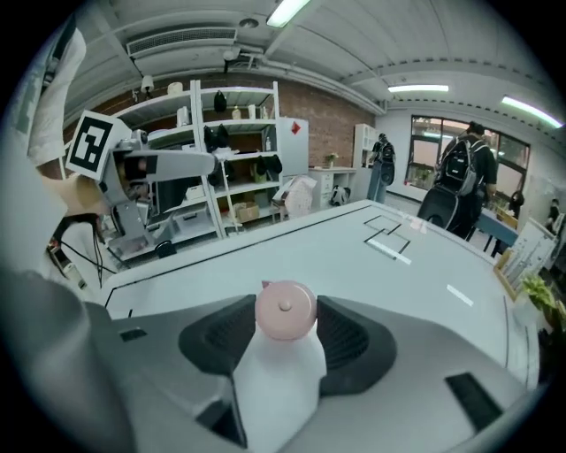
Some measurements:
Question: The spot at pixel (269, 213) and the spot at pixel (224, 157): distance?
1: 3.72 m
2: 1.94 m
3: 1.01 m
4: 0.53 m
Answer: 3: 1.01 m

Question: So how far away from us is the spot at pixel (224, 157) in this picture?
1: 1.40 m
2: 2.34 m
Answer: 1: 1.40 m

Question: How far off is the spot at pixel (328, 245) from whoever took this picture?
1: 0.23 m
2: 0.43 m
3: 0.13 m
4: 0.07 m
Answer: 1: 0.23 m

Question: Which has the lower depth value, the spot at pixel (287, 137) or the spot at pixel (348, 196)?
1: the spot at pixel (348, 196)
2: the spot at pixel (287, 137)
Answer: 2: the spot at pixel (287, 137)

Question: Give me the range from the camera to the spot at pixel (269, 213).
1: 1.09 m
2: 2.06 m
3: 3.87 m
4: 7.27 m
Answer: 2: 2.06 m

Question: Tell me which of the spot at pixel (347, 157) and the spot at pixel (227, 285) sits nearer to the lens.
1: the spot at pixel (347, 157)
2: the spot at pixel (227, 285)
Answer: 2: the spot at pixel (227, 285)

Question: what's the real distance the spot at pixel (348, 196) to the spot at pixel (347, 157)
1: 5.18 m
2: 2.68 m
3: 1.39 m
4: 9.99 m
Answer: 3: 1.39 m

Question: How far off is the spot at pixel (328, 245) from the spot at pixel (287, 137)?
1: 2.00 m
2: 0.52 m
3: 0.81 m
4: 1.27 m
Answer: 1: 2.00 m

